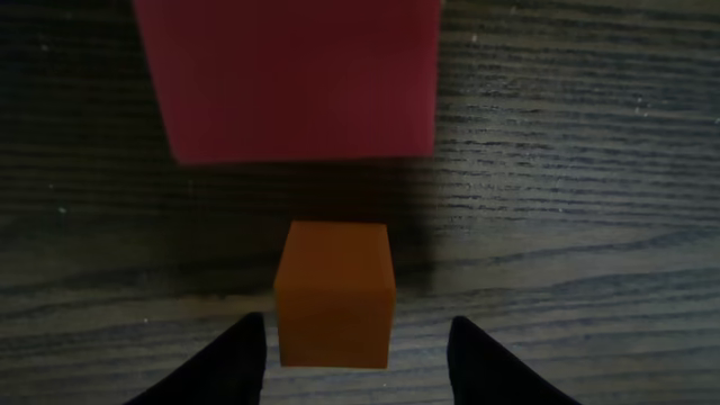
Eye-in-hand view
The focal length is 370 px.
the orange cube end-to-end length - 3.5 cm
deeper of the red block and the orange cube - the orange cube
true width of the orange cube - 2.5 cm
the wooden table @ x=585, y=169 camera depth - 9.2 cm
